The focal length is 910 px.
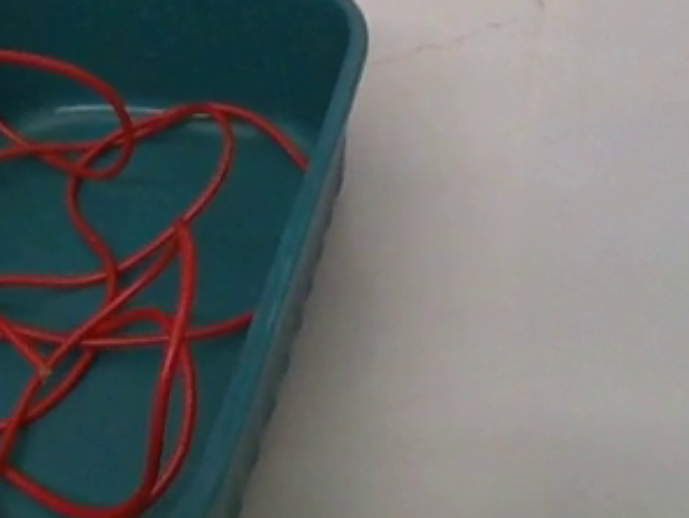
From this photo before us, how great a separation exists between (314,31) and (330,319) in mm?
100

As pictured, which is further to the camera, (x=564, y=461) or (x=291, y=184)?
(x=291, y=184)

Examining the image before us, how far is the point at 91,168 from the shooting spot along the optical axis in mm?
340

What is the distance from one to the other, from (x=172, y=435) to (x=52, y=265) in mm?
85

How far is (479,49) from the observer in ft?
1.281

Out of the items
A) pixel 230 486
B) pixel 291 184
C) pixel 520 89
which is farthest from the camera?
pixel 520 89

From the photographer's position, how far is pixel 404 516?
241 millimetres

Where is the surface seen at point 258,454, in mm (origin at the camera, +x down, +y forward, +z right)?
(55, 255, -24)

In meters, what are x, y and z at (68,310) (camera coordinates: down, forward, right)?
(0.016, 0.292, -0.088)

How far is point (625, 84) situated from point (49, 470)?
26.2 centimetres

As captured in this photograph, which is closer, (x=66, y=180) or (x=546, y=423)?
(x=546, y=423)

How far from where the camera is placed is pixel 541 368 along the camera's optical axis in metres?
0.273

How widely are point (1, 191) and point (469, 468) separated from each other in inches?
7.76

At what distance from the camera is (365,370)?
27.5 cm

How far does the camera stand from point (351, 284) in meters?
0.300

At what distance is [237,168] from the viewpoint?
0.337 metres

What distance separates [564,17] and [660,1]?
4.6cm

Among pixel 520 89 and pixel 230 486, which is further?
pixel 520 89

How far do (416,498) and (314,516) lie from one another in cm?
2.8

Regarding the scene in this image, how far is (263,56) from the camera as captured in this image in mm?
334

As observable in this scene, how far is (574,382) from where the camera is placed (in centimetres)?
26.9

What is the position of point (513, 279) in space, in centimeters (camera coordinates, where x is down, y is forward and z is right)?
(0.7, 29.8, 5.5)

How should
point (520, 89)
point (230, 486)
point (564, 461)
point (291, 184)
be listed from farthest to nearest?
point (520, 89) → point (291, 184) → point (564, 461) → point (230, 486)
